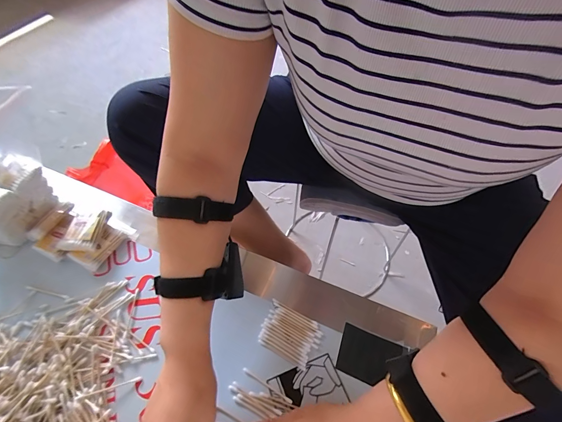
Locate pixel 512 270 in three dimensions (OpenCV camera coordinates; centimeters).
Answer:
(19.5, 5.0, 24.8)

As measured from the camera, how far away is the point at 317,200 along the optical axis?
0.561m

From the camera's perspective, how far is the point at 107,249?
46.7 centimetres

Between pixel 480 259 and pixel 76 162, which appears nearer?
pixel 480 259

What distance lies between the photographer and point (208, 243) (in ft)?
1.011

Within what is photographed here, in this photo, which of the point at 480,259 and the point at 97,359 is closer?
the point at 97,359

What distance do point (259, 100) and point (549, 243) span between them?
0.263m

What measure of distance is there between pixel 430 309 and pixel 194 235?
0.837m

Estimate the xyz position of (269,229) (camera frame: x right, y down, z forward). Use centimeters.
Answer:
(-2.3, 3.7, 58.0)

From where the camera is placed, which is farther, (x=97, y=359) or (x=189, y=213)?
(x=97, y=359)

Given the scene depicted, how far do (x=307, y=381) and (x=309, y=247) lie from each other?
2.083ft

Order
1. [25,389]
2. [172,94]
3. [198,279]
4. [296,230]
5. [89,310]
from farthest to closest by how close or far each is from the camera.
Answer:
1. [296,230]
2. [89,310]
3. [25,389]
4. [198,279]
5. [172,94]

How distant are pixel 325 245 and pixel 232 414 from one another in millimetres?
681

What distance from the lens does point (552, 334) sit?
0.201m

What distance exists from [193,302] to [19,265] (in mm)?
365

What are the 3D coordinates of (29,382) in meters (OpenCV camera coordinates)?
(-0.304, 0.208, 0.356)

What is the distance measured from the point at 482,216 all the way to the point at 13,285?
736mm

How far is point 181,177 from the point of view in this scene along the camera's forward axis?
291mm

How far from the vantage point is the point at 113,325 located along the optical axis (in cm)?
41.3

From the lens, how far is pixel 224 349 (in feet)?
1.332

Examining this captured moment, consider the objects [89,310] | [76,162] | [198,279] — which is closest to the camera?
[198,279]

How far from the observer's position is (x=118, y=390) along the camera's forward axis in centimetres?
36.9

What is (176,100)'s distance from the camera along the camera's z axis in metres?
0.276
